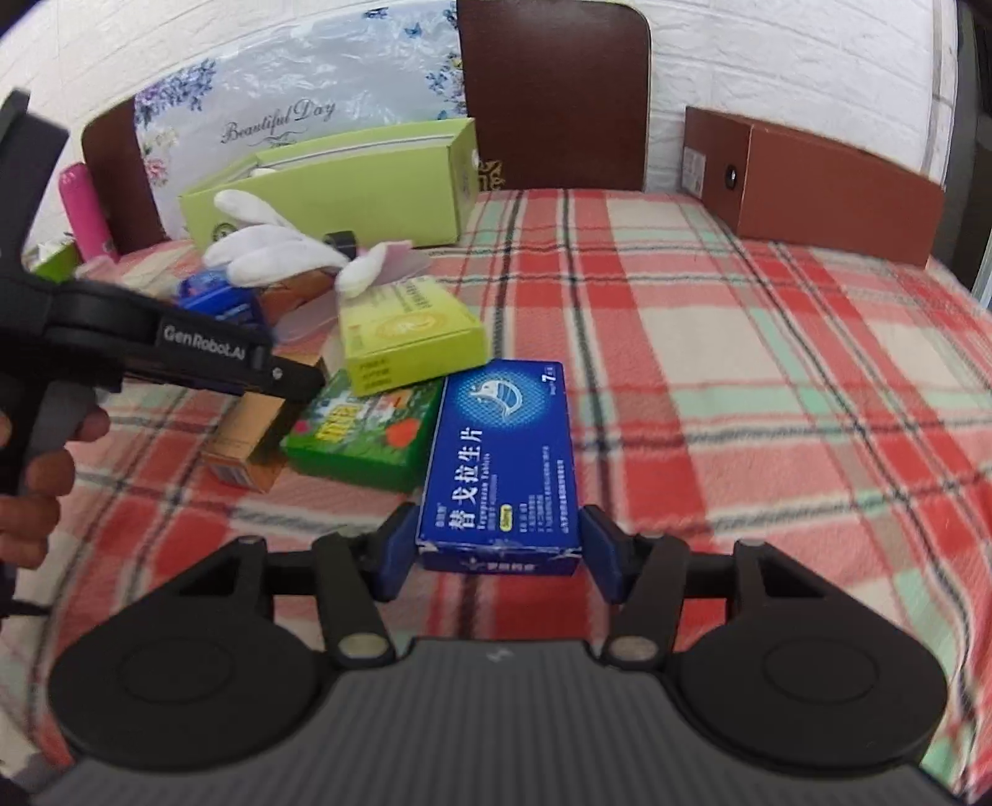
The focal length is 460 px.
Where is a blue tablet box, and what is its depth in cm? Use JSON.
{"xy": [501, 510], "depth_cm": 13.9}
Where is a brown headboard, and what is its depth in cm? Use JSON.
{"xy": [556, 74], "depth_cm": 41.6}
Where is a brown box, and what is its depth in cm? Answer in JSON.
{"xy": [776, 183], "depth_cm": 32.7}
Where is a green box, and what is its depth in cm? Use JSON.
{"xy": [408, 180], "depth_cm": 33.5}
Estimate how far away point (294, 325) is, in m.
0.298
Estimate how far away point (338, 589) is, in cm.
7.1
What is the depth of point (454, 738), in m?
0.041
